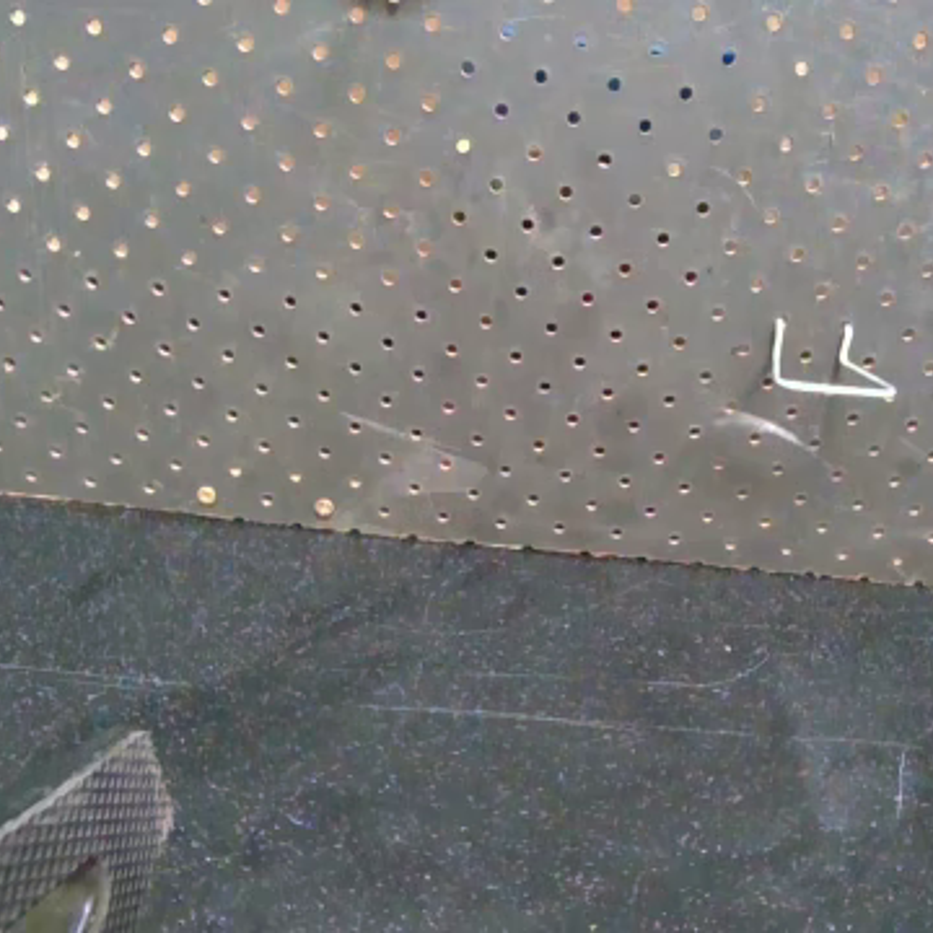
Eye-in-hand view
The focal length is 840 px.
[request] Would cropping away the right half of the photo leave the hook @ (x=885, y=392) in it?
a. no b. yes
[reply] a
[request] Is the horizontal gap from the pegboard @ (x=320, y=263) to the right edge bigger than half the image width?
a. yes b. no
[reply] a
